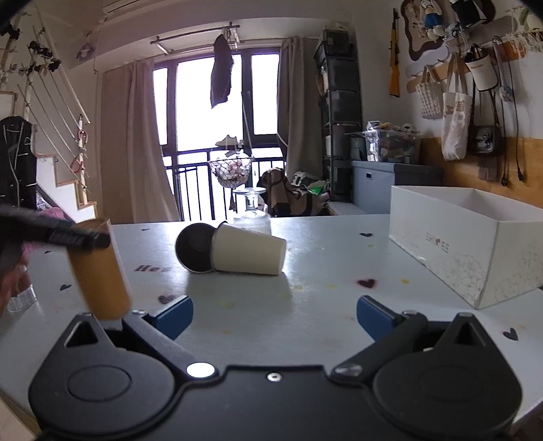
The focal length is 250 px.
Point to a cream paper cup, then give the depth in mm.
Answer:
(249, 249), 359 mm

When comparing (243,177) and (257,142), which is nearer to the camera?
(243,177)

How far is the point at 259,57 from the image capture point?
2.245m

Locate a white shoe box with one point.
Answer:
[468,251]

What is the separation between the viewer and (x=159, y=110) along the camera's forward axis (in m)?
2.381

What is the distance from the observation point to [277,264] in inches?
14.18

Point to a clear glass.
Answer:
(20, 300)

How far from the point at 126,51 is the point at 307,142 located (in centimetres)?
219.1

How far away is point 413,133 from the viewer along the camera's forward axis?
1.359m

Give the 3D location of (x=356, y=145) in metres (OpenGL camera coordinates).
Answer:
(0.582, 0.662, -1.717)

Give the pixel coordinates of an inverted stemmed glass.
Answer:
(249, 212)

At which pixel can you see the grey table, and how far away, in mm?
[326, 271], 383 mm

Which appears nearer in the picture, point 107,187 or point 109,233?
point 109,233

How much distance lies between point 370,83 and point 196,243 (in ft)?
6.639

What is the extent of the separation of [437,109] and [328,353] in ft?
5.019

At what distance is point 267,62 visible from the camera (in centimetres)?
226.0

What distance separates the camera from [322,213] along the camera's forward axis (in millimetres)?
1886

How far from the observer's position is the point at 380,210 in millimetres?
1448

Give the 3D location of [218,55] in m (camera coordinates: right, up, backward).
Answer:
(-0.464, 1.396, -1.566)

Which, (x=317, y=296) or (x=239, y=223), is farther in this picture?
(x=239, y=223)

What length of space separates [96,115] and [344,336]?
3.282 m

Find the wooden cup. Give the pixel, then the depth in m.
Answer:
(98, 271), 0.236 m

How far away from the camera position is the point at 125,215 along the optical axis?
2.525 m
